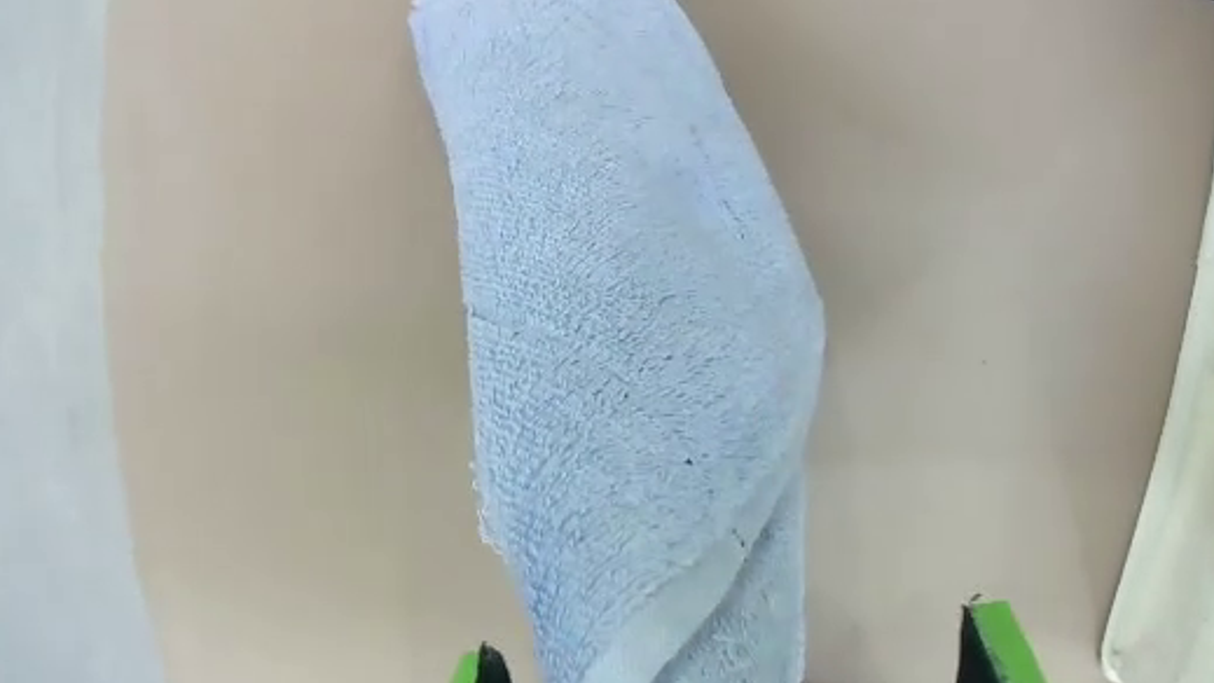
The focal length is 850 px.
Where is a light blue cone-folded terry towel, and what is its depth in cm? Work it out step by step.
Pixel: (642, 305)
Edges: (474, 425), (817, 377)
Apparent span = √((817 - 474)² + (425 - 377)²) = 346 px
Real span ≈ 6.3 cm
Depth = focal length · real span / apparent span = 850 · 6.3 / 346 = 15.5 cm
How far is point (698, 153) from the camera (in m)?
0.177
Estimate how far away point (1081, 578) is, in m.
0.303
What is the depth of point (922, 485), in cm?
29.6
